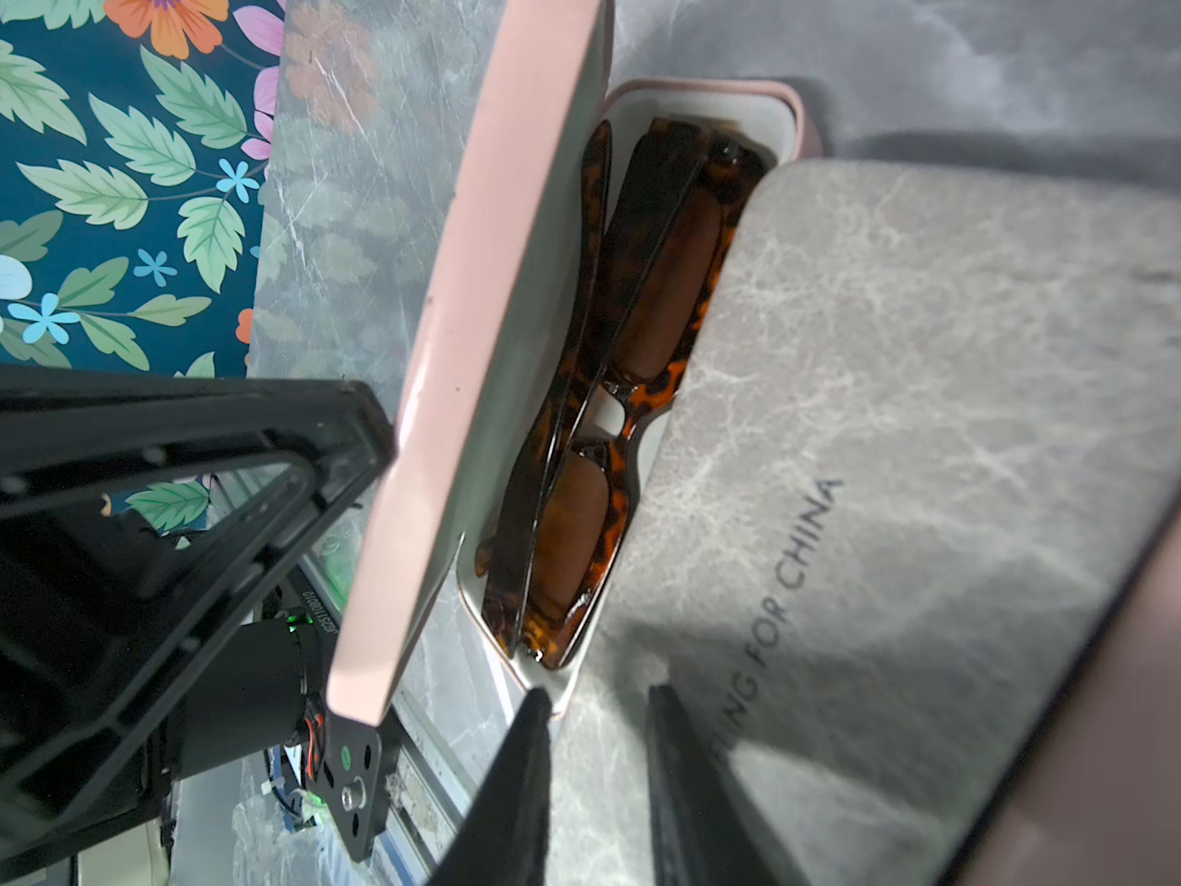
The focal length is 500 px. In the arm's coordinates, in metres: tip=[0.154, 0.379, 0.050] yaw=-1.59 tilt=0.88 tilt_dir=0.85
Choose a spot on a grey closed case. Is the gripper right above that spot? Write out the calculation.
Grey closed case: at (928, 461)
Going straight down, the gripper lands at: (622, 695)
Gap right in the picture: about 0.055 m
Gap up in the picture: about 0.046 m
Picture right, in the arm's axes = (cos(yaw), sin(yaw)) = (cos(-1.59), sin(-1.59)) = (-0.019, -1.000)
Picture up, in the arm's axes = (-sin(yaw), cos(yaw)) = (1.000, -0.019)
Move = gap right * picture right + gap up * picture up = 0.055 * (-0.019, -1.000) + 0.046 * (1.000, -0.019) = (0.045, -0.056) m
Goal = tip + move = (0.154, 0.379) + (0.045, -0.056) = (0.199, 0.323) m
Length of the move = sqrt(0.045^2 + (-0.056)^2) = 0.072 m
Lined up (within 0.02 m)? 0.072 >= 0.02, so no
